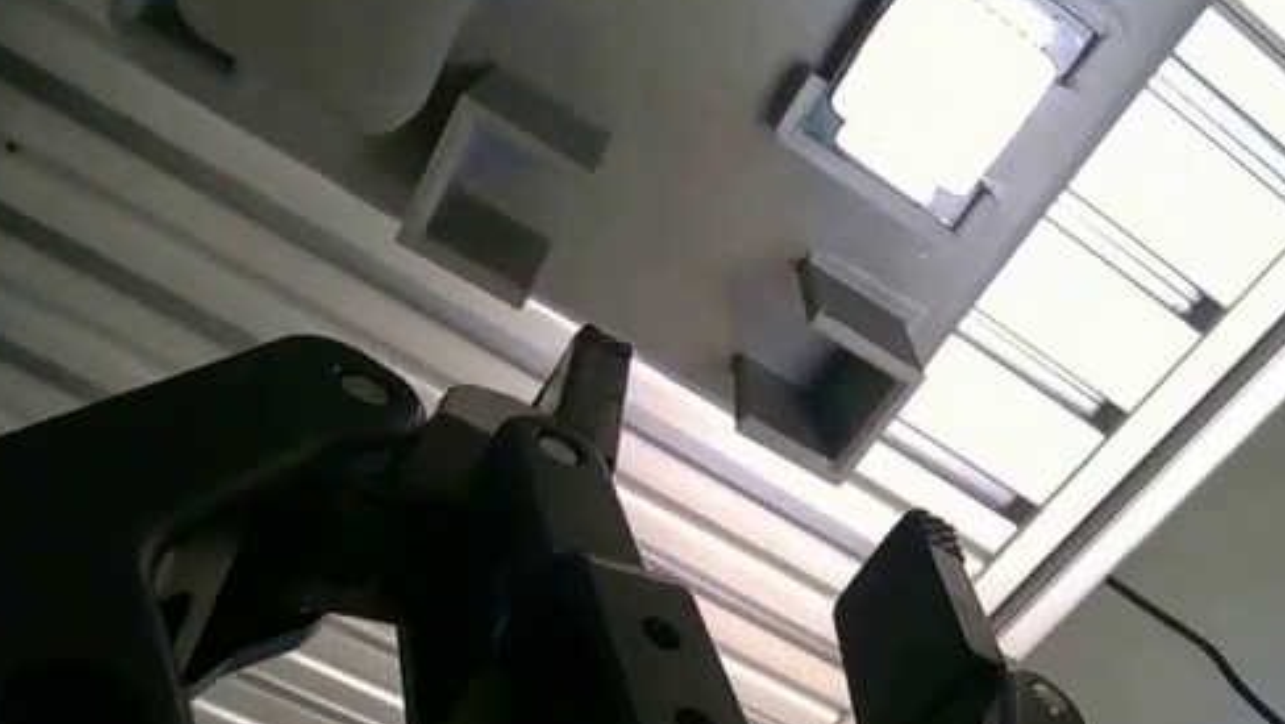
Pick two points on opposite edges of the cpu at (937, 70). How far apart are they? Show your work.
Actual size ≈ 4.3 cm
Opposite edges: (874, 23), (1018, 130)
Size in pixels = √((1018 − 874)² + (130 − 23)²) = 179 px
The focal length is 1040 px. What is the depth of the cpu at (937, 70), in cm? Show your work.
Distance = focal length × actual size / size in pixels = 1040 × 4.3 / 179 = 25.0 cm
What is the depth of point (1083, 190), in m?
0.279
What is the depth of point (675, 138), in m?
0.263
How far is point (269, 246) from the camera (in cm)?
28.3
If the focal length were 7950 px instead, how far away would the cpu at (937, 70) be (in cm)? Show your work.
Distance = focal length × actual size / size in pixels = 7950 × 4.3 / 179 = 191.0 cm
